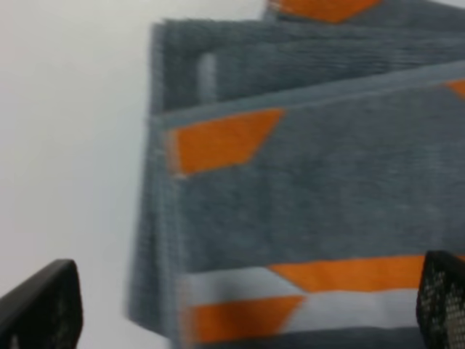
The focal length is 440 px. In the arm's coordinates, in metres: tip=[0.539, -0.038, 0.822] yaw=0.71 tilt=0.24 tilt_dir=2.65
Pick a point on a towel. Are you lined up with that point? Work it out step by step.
Towel: at (306, 182)
Going straight down, the gripper lands at: (257, 210)
Error right in the image ≈ 0.022 m
Error up in the image ≈ 0.014 m
Image right, in the arm's axes = (cos(yaw), sin(yaw)) = (cos(0.71), sin(0.71)) = (0.758, 0.652)
Image up, in the arm's axes = (-sin(yaw), cos(yaw)) = (-0.652, 0.758)
Move = error right · image right + error up · image up = 0.022 · (0.758, 0.652) + 0.014 · (-0.652, 0.758) = (0.008, 0.025) m
Target = tip + move = (0.539, -0.038) + (0.008, 0.025) = (0.547, -0.013) m
Distance to move = √(0.008² + 0.025²) = 0.026 m
Lined up (within 0.02 m)? 0.026 ≥ 0.02, so no
